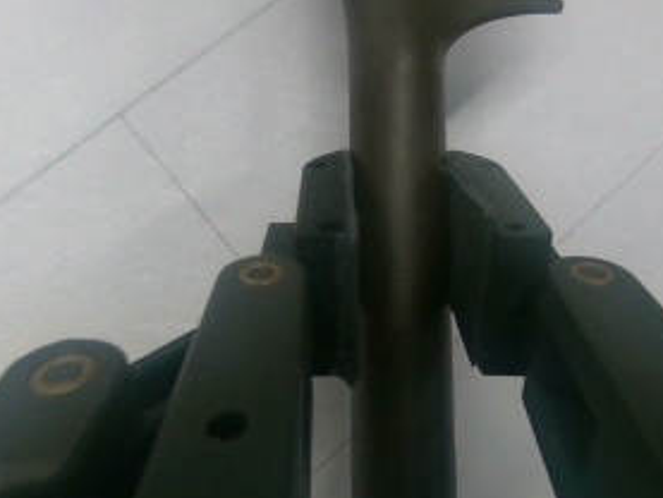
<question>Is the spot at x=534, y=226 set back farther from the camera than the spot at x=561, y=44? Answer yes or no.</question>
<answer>no</answer>
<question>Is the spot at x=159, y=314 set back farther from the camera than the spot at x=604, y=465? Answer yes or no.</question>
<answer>yes</answer>
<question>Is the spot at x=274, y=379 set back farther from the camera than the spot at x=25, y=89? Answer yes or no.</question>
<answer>no</answer>
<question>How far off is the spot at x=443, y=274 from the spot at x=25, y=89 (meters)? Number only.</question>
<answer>0.108</answer>
